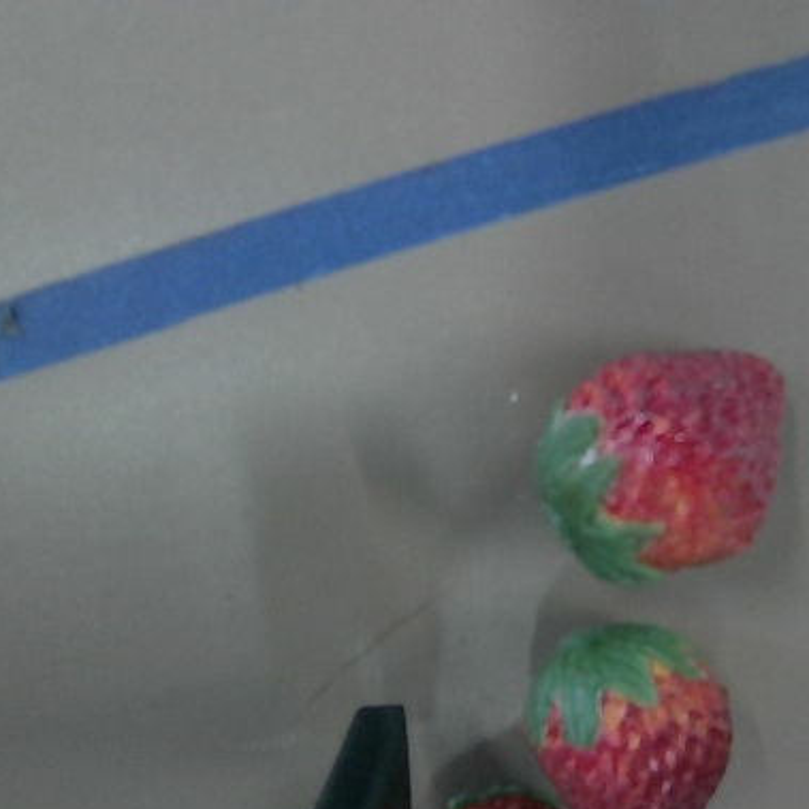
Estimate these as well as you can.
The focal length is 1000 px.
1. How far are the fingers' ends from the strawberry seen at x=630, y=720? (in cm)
Roughly 2.0 cm
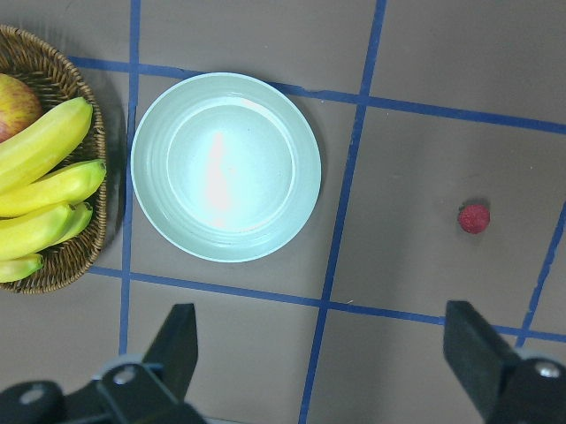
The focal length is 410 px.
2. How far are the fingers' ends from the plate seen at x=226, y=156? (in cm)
Roughly 30.8 cm
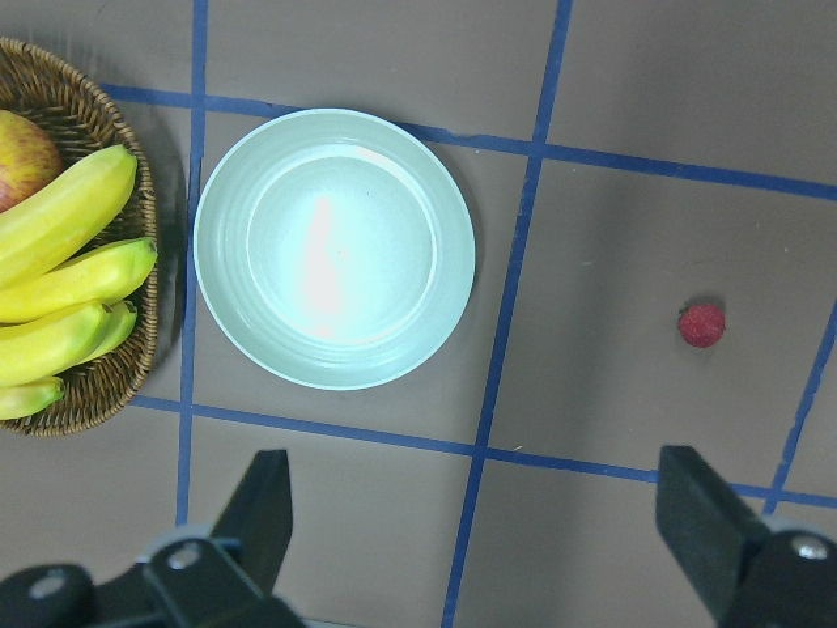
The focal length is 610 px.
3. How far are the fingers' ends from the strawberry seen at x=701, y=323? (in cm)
Roughly 32.5 cm
